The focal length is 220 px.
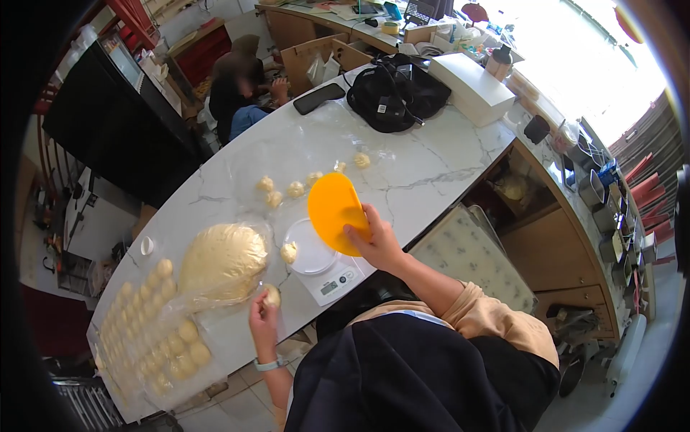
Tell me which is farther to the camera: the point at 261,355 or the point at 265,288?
the point at 265,288

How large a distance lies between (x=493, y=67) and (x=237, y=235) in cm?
95.4

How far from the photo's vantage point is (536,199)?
2.765ft

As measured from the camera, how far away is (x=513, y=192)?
2.874ft

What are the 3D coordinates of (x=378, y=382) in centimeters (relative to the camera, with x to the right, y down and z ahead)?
(2.6, 16.4, 18.2)

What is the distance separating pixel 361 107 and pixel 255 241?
473mm

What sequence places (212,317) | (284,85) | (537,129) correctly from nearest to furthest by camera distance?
(212,317)
(537,129)
(284,85)

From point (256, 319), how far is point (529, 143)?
0.988 meters

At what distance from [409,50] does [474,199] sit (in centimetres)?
86.3

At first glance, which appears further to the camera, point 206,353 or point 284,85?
point 284,85

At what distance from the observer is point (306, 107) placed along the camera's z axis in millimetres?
621

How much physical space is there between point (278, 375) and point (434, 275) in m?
0.352

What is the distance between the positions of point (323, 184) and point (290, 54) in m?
1.056

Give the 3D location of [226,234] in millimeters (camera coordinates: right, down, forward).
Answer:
(-296, 29, 456)

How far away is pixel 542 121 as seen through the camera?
0.511 m

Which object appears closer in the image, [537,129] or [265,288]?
[265,288]

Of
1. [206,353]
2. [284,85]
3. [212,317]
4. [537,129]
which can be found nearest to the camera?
[206,353]

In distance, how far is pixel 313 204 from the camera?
1.209 ft

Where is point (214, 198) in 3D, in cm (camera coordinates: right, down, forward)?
(-40.6, -6.8, 55.2)

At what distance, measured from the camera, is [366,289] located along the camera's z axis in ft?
3.843

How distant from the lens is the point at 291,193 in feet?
1.740

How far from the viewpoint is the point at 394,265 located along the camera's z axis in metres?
0.354

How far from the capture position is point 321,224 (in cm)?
37.9
